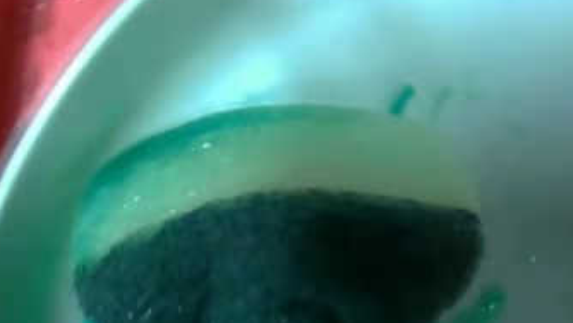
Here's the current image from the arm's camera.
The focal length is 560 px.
The point at (6, 208) — depth?
1: 0.092 meters
2: 0.020 meters
3: 0.197 meters
4: 0.043 meters
=> 1
How far off is the point at (155, 54) from whoever took this picture?
1: 0.146 meters
2: 0.090 meters
=> 2
Range to the point at (316, 304)?
1: 0.138 meters
2: 0.058 meters
3: 0.214 meters
4: 0.089 meters
=> 4
Camera-to-point at (309, 255) range?
1: 0.063 meters
2: 0.091 meters
=> 2
Along the viewing direction, how far away is the point at (160, 227)?
1: 0.935 meters
2: 0.091 meters
3: 0.198 meters
4: 0.430 meters
=> 2
please estimate depth for the point at (168, 296)
1: 0.091 meters
2: 0.047 meters
=> 1
How far do you reckon the point at (28, 179) is from the point at (168, 296)?
1: 0.018 meters
2: 0.046 meters
3: 0.029 meters
=> 3
How far back from the lens is the point at (28, 179)?
1: 0.091 meters
2: 0.061 meters
=> 1
